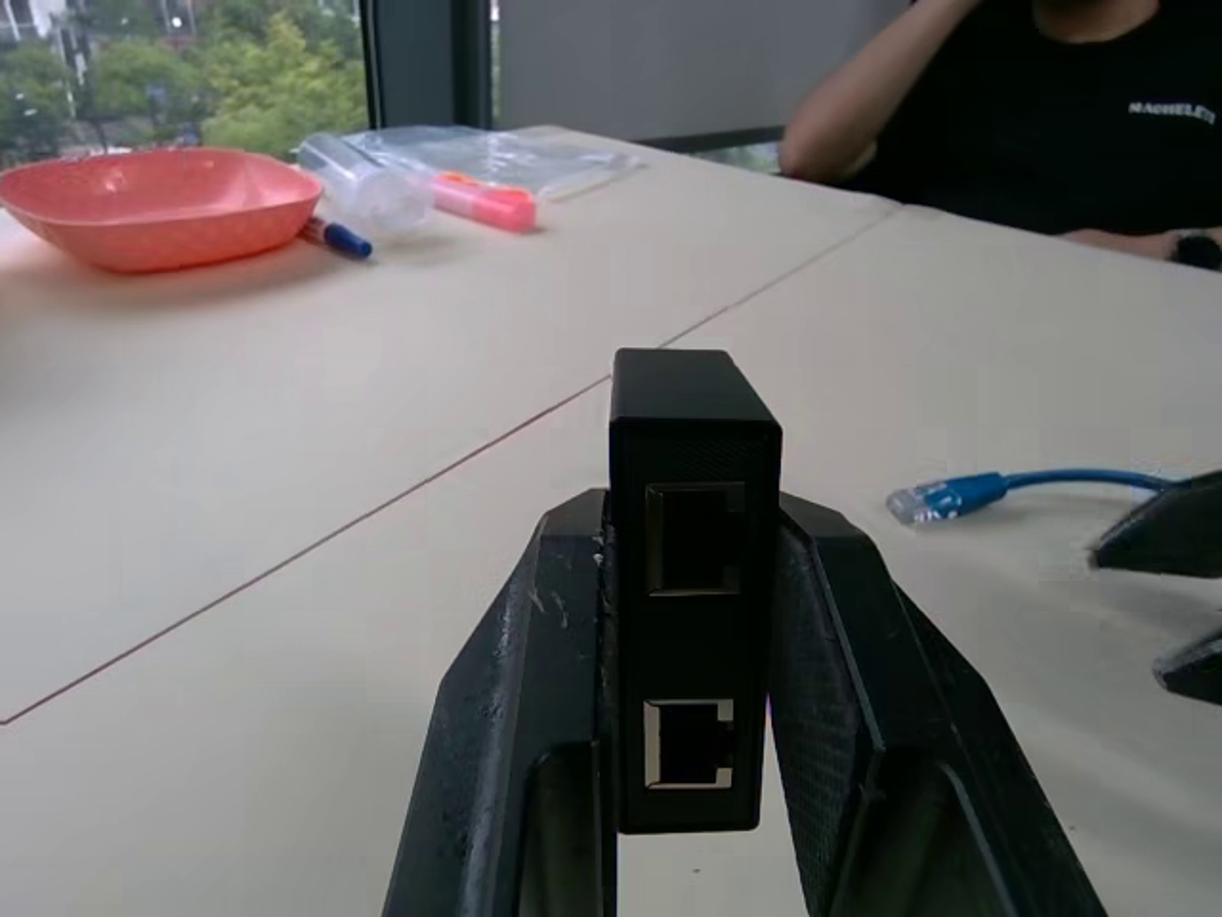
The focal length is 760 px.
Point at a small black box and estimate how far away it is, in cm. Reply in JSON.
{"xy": [692, 610], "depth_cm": 8.6}
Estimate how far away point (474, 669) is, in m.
0.066
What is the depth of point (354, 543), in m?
0.226
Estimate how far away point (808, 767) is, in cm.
7.0
